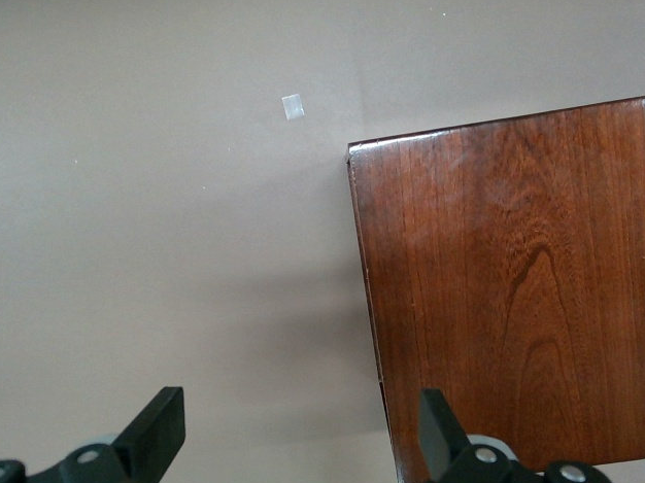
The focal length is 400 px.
Depth check: which is nearer the camera, the spot at (339,235) or the spot at (620,209)?
A: the spot at (339,235)
B: the spot at (620,209)
-> B
depth of the spot at (189,208)
A: 90 centimeters
B: 57 centimeters
C: 144 centimeters
-> B
Please determine how far apart the spot at (339,235) and the spot at (184,110) are.
A: 6 centimeters
B: 27 centimeters
C: 12 centimeters
D: 59 centimeters
-> B
The spot at (199,253): more than 100 centimeters from the lens or not?
A: Yes
B: No
-> B
Tell me the distance from the viewpoint to the spot at (184,110).
A: 197 centimeters
B: 103 centimeters
C: 54 centimeters
D: 29 centimeters
-> C
For this image, determine the depth of the spot at (444,144).
A: 63 centimeters
B: 34 centimeters
-> B
Does the spot at (149,230) sit beyond the 100 centimeters mark from the camera?
A: Yes
B: No
-> B
